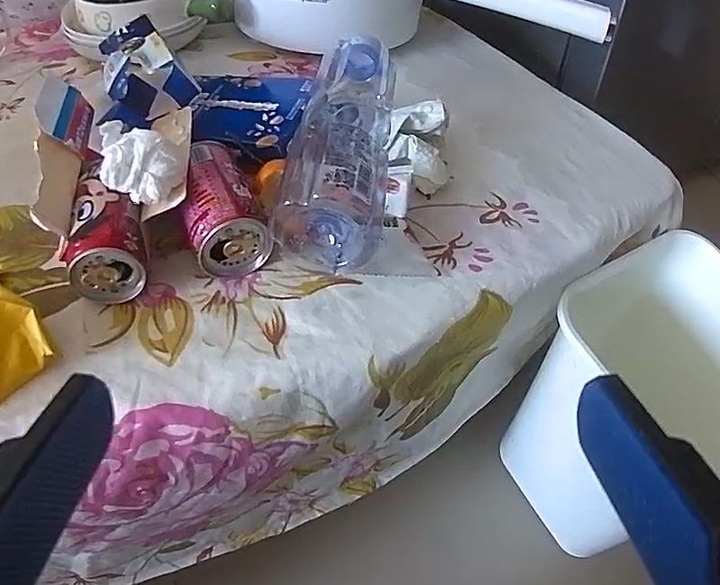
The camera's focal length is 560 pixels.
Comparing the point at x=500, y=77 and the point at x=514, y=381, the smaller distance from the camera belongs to the point at x=500, y=77.
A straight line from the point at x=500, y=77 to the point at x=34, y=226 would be 476 millimetres long.
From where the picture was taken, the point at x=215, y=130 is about 387 millimetres away.
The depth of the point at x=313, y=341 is 317 millimetres.
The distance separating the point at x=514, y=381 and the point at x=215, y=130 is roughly 456 millimetres.
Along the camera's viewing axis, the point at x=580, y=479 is 454 millimetres out.
